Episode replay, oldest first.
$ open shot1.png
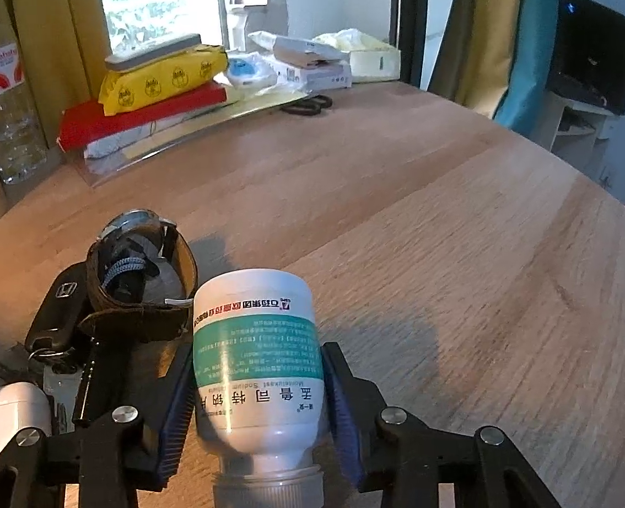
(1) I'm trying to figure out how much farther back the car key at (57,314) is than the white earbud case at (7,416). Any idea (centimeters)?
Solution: about 4.4 centimetres
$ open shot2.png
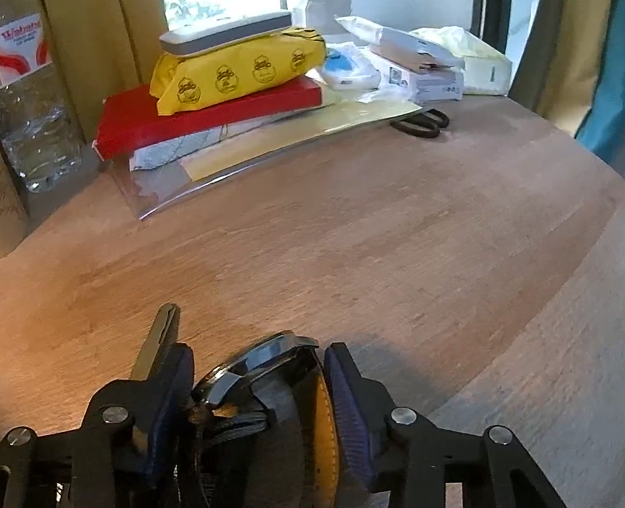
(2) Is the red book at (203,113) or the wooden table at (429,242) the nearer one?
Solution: the wooden table
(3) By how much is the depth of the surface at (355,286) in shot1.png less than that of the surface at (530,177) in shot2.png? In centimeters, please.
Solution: 5.0 centimetres
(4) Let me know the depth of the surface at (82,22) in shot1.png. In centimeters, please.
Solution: about 25.2 centimetres
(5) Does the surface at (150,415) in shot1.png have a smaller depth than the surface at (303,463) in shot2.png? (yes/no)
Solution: yes
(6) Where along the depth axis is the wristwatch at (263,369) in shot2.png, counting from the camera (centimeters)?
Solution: about 10.2 centimetres
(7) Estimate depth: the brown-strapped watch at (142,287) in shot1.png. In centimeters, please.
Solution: about 16.0 centimetres
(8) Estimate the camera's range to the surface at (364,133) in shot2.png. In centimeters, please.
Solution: about 26.3 centimetres
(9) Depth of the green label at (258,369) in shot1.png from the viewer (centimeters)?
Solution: about 9.3 centimetres
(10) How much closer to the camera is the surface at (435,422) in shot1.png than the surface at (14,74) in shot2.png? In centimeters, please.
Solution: 2.4 centimetres
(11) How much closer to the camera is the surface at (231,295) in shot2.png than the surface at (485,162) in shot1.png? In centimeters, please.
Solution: 12.7 centimetres
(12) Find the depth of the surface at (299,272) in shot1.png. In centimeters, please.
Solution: about 18.5 centimetres
